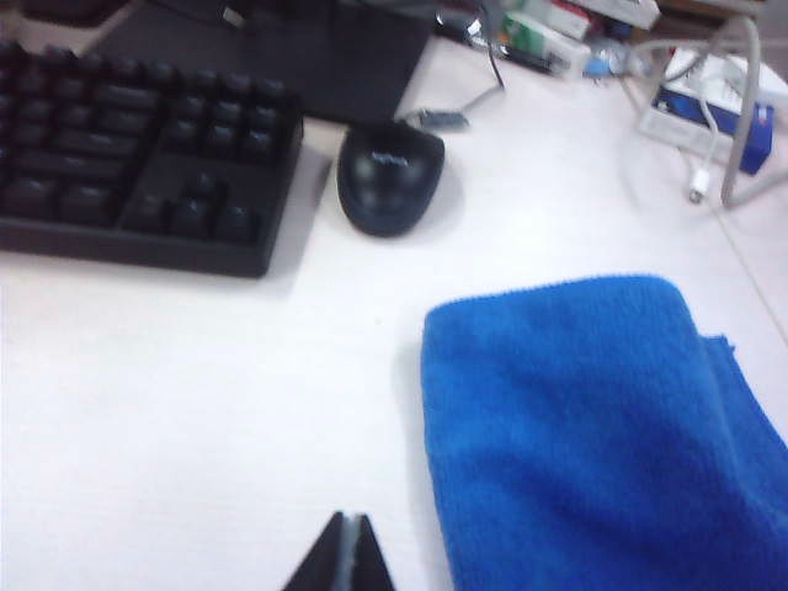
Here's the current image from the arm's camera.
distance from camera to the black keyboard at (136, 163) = 0.28 metres
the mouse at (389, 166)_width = 0.06 metres
